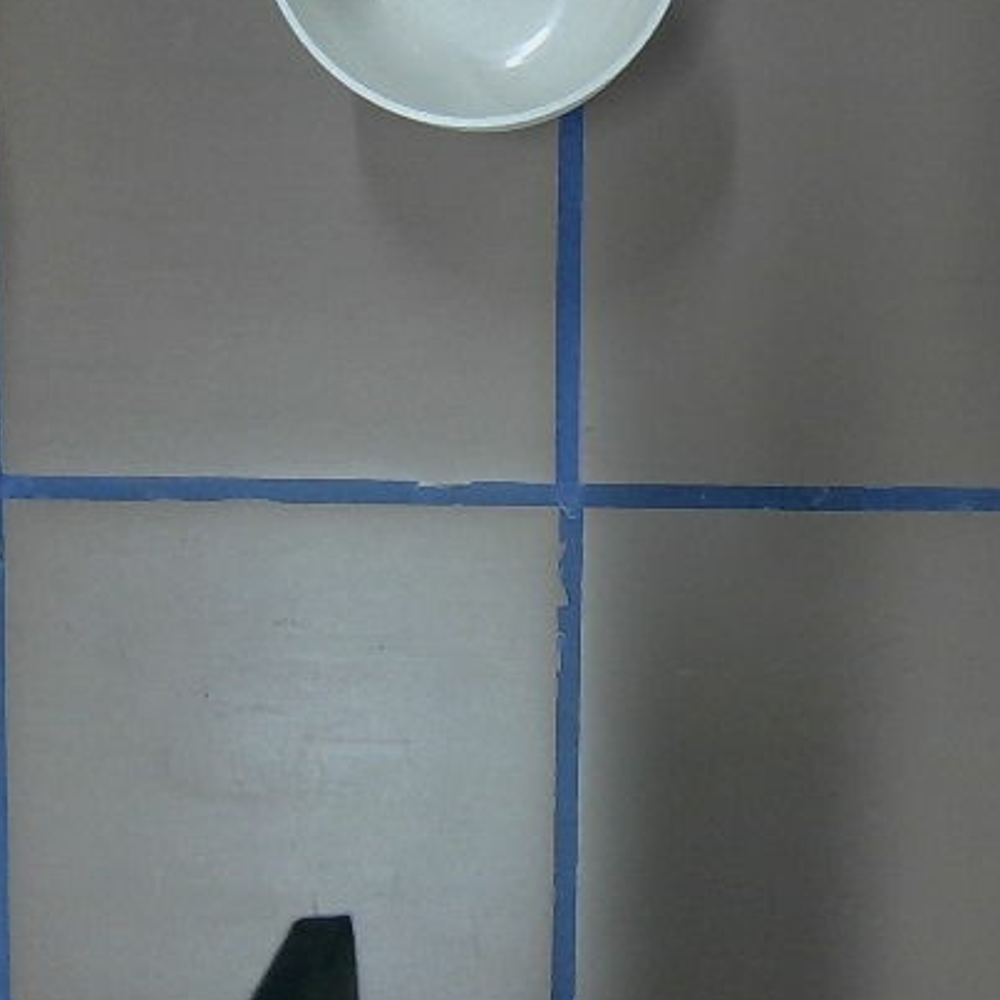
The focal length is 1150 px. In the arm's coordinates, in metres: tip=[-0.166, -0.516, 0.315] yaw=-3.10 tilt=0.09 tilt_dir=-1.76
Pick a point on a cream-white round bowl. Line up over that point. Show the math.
Cream-white round bowl: pixel (475, 8)
Where the gripper would land: (633, 638)
Offset right in the picture: about -0.059 m
Offset up in the picture: about 0.257 m
Picture right, in the arm's axes = (cos(yaw), sin(yaw)) = (cos(-3.10), sin(-3.10)) = (-0.999, -0.042)
Picture up, in the arm's axes = (-sin(yaw), cos(yaw)) = (0.042, -0.999)
Move = offset right * picture right + offset up * picture up = -0.059 * (-0.999, -0.042) + 0.257 * (0.042, -0.999) = (0.070, -0.254) m
Target = tip + move = (-0.166, -0.516) + (0.070, -0.254) = (-0.096, -0.770) m
Distance to move = sqrt(0.070^2 + (-0.254)^2) = 0.263 m
Lined up before moving (within 0.02 m)? 0.263 >= 0.02, so no
